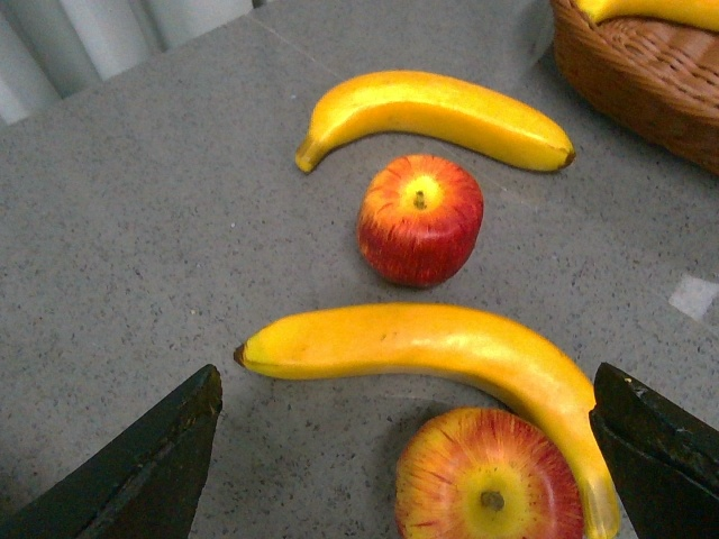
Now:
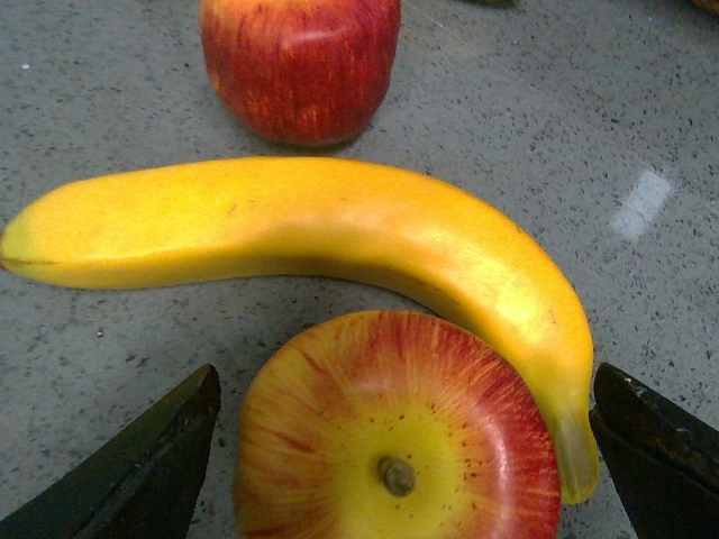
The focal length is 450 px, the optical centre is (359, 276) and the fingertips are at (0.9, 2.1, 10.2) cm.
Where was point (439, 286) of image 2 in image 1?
[509, 390]
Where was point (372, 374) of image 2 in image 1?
[479, 445]
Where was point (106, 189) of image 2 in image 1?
[308, 321]
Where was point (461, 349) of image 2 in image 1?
[526, 434]
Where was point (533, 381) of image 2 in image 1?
[570, 454]
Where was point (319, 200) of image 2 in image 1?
[435, 333]
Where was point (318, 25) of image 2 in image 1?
[437, 230]
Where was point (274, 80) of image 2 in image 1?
[407, 258]
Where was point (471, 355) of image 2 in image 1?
[532, 437]
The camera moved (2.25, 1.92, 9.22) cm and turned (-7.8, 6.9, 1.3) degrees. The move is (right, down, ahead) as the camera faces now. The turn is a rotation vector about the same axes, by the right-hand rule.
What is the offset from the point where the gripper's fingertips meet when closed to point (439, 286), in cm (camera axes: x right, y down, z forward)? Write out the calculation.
Same point in image 1: (509, 390)
Lens distortion: small
Without the rotation = (509, 390) rotated by (7.8, -6.9, -1.3) degrees = (450, 321)
Shift in y = 321 - 286 = 35 px
Pixels from centre = 321 - 276 = 45 px
Depth = (focal length * move down - pixels from centre * move ahead) / shift = (450 * 1.92 - 45 * 9.22) / 35 = (864 - 414.9) / 35 = 449.1 / 35 = 12.8 cm
Right of the camera = (x - centre x) * depth / focal length = (439 - 359) * 12.8 / 450 = 2.3 cm
Down from the camera = (y - centre y) * depth / focal length = (286 - 276) * 12.8 / 450 = 0.3 cm
From the fingertips = (right, down, depth) - fingertips = (2.3, 0.3, 12.8) - (0.9, 2.1, 10.2) = (1.4, -1.8, 2.6) cm
Would closing now pinch that exact spot? no
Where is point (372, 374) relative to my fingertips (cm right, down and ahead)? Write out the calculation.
Same point in image 1: (479, 445)
Lens distortion: small
Without the rotation = (479, 445) rotated by (7.8, -6.9, -1.3) degrees = (422, 373)
Shift in x = 422 - 372 = 50 px
Pixels from centre = 422 - 359 = 63 px
Depth = (focal length * move right - pixels from centre * move ahead) / shift = (450 * 2.25 - 63 * 9.22) / 50 = (1012.5 - 580.86) / 50 = 431.64 / 50 = 8.6 cm
Right of the camera = (x - centre x) * depth / focal length = (372 - 359) * 8.6 / 450 = 0.2 cm
Down from the camera = (y - centre y) * depth / focal length = (374 - 276) * 8.6 / 450 = 1.9 cm
From the fingertips = (right, down, depth) - fingertips = (0.2, 1.9, 8.6) - (0.9, 2.1, 10.2) = (-0.7, -0.2, -1.6) cm
Would closing now pinch that exact spot? maybe
